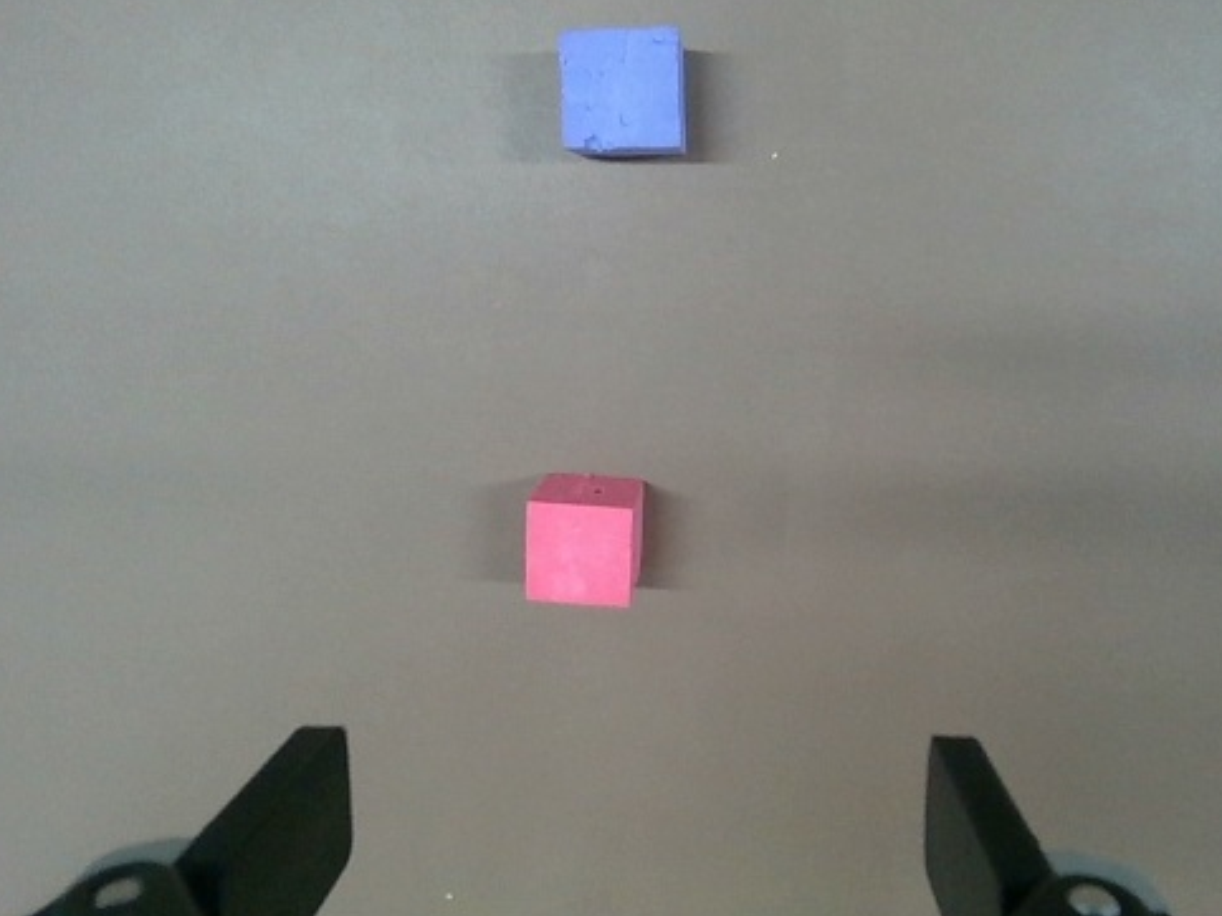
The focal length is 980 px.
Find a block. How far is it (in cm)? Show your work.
Pixel: (618, 74)
Endpoints: (622, 29), (622, 155)
Size in the image = 155 - 29 = 126 px
Real size: about 6.2 cm
Depth = focal length * real size / size in the image = 980 * 6.2 / 126 = 48.2 cm
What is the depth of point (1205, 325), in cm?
56.9
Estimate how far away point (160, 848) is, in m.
0.65
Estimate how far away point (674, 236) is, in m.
0.57
